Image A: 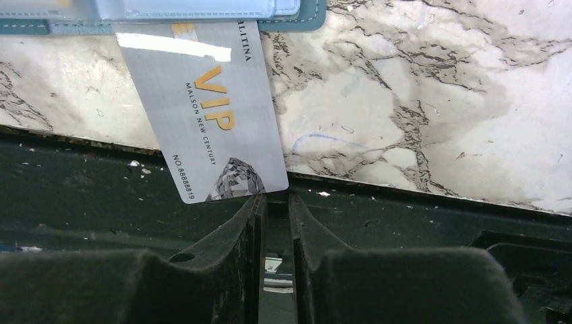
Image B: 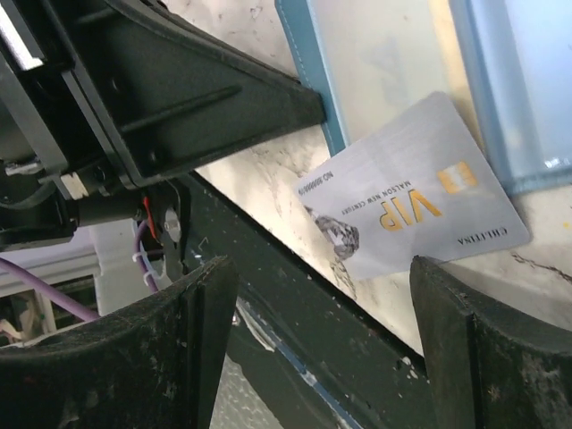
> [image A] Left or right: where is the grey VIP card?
left
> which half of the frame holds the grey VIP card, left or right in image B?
right
